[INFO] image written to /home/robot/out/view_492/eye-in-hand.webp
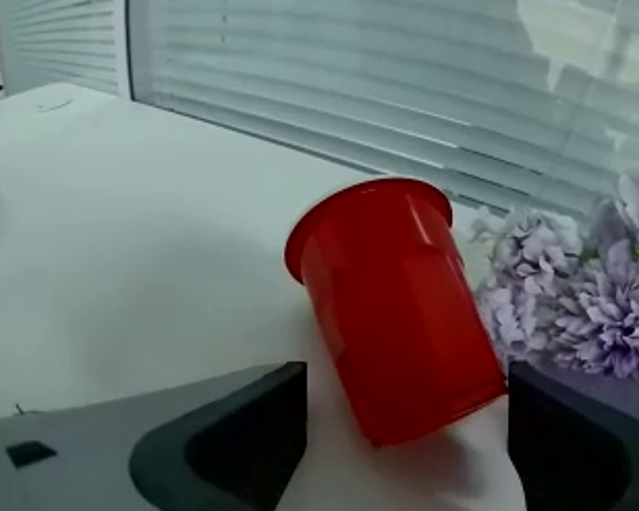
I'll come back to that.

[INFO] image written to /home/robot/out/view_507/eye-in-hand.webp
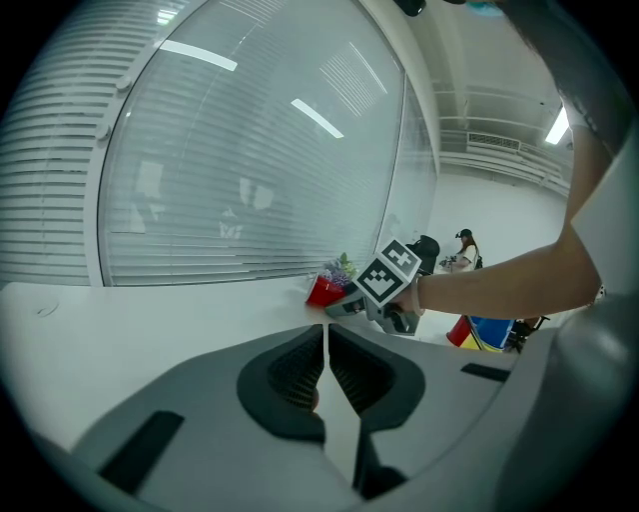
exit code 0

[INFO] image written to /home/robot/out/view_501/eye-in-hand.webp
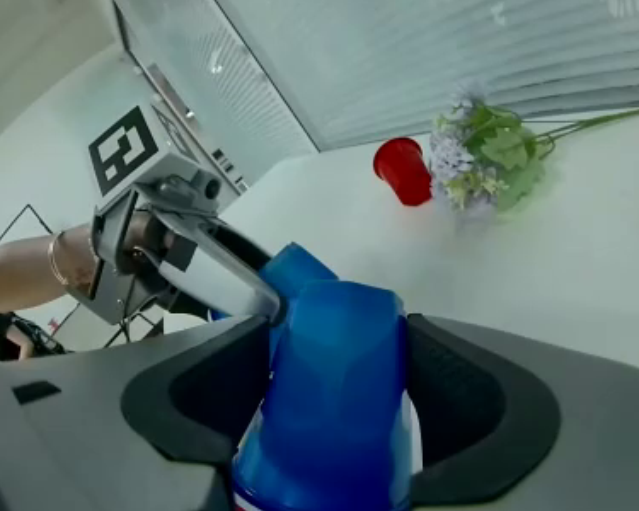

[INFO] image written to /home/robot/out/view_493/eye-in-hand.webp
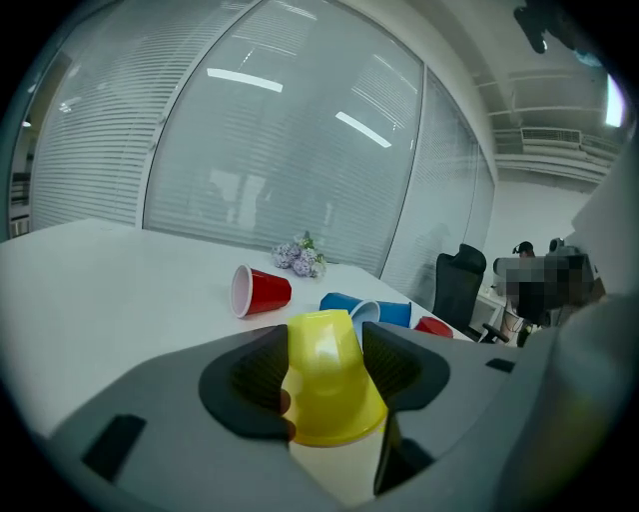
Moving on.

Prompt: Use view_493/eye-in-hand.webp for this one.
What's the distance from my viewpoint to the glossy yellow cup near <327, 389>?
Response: Around 2.8 inches

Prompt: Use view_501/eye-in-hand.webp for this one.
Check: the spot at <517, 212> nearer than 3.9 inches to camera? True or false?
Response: False

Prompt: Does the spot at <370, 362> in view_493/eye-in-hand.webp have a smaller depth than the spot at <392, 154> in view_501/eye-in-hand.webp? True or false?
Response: True

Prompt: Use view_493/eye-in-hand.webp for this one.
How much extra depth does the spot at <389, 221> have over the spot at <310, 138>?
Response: Around 9.9 inches

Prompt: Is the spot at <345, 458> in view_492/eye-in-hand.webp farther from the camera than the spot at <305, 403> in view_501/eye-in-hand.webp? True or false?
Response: True

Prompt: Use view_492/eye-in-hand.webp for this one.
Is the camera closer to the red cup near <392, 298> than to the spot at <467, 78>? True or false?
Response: True

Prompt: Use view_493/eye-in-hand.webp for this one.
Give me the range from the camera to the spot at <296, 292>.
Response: Around 12.3 inches

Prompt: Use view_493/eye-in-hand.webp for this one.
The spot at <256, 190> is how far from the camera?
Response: Around 18.6 inches

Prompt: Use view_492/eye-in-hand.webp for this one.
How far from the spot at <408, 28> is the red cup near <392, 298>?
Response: Around 8.6 inches

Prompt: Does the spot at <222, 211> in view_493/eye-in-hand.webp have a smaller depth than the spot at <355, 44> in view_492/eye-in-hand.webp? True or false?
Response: False

